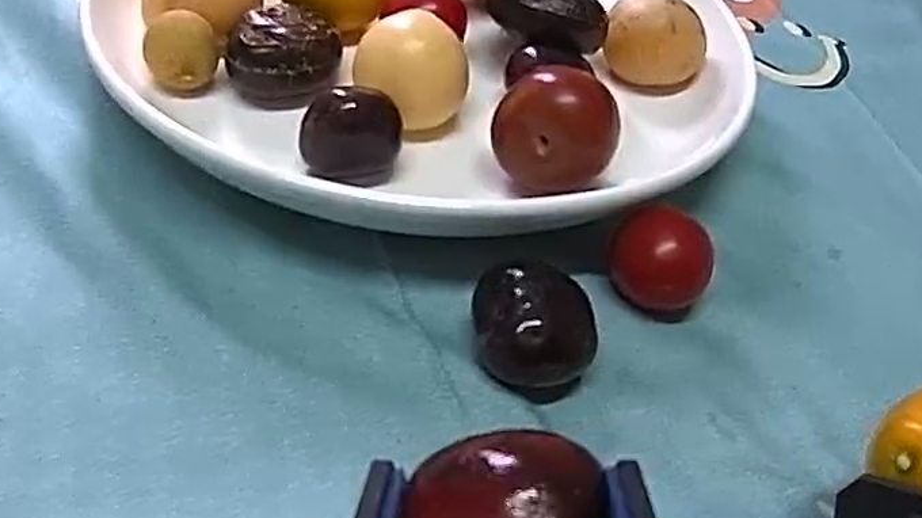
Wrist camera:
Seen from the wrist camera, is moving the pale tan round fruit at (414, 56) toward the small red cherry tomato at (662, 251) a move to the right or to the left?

right

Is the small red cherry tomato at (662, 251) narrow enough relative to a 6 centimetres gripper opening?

yes

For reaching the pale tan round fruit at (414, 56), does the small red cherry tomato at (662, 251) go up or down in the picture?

up

